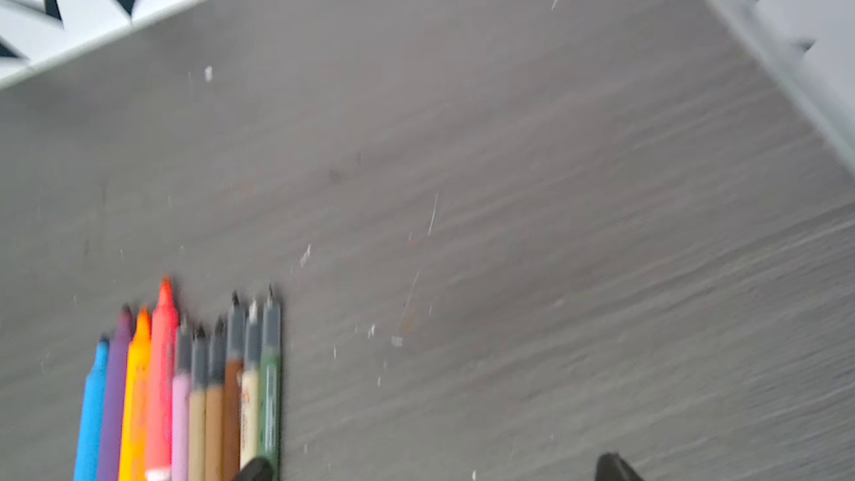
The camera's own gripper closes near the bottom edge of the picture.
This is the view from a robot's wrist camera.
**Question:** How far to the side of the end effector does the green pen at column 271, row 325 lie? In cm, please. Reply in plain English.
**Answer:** Laterally, the green pen at column 271, row 325 lies away from the gripper tips by 10.5 cm to the left.

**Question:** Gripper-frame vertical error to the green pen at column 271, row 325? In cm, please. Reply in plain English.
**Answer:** The up/down offset of the green pen at column 271, row 325 from the tool axis, in the gripper frame, is 9.3 cm down.

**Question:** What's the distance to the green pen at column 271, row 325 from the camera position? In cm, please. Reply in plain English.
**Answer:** The distance from the camera to the green pen at column 271, row 325 is 28.3 cm.

